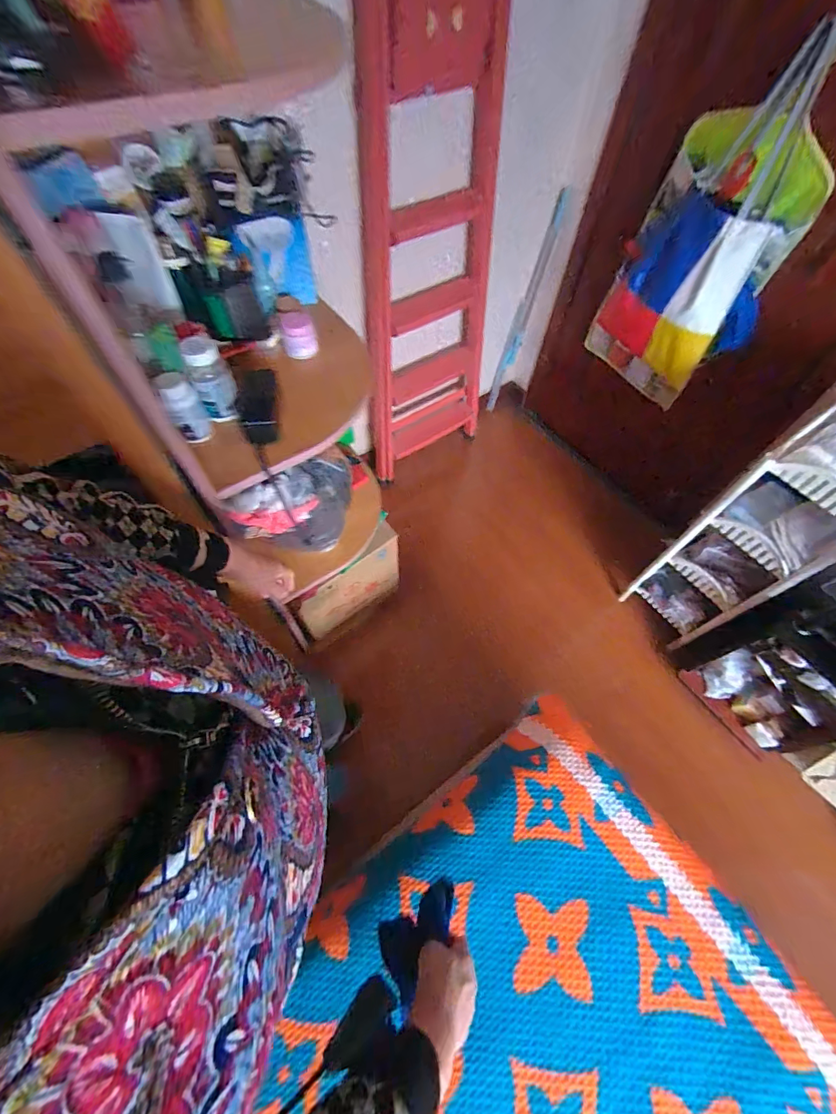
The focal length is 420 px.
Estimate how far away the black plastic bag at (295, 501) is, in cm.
96.7
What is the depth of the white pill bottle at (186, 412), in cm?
65.1
